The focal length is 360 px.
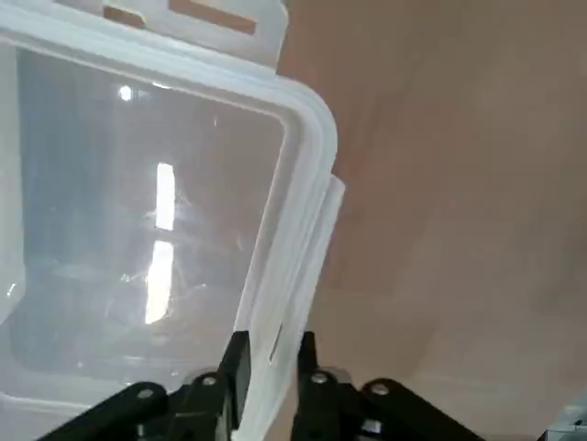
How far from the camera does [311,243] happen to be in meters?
0.13

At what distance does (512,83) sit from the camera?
23.9 cm

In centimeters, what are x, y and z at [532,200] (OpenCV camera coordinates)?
(19.1, -1.7, 28.3)

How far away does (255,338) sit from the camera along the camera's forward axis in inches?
5.91

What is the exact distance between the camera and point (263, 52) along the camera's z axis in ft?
0.71

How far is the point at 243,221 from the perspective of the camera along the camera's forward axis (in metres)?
0.26

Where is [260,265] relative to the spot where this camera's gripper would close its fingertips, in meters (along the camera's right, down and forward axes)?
(-0.019, -0.020, 0.124)

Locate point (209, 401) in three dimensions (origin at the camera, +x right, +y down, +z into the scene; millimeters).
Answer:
(-24, 50, 98)

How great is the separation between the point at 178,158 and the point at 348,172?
118 mm

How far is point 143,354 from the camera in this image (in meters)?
0.30

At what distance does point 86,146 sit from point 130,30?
0.493 ft

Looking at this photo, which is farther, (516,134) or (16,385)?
(16,385)

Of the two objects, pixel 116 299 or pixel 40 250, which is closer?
pixel 40 250

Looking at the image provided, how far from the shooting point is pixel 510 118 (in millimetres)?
251

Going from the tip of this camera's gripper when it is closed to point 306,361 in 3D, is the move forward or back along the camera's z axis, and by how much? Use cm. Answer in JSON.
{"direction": "back", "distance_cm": 3.4}

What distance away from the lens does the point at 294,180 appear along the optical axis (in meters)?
0.12

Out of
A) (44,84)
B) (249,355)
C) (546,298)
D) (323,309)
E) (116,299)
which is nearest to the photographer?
(249,355)

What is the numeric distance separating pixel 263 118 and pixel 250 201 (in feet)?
0.19

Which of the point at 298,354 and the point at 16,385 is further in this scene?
the point at 16,385

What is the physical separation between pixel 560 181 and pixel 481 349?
179mm

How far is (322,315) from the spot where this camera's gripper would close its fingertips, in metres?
0.16

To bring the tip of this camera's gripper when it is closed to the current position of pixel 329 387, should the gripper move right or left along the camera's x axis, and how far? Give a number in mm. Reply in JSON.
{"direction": "right", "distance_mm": 19}

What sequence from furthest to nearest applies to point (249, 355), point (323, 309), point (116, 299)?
point (323, 309)
point (116, 299)
point (249, 355)

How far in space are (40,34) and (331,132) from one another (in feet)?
0.29

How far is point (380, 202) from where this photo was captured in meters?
0.27

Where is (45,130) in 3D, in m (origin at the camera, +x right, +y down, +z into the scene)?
(-0.155, -0.057, 0.218)

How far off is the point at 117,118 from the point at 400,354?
1.030ft
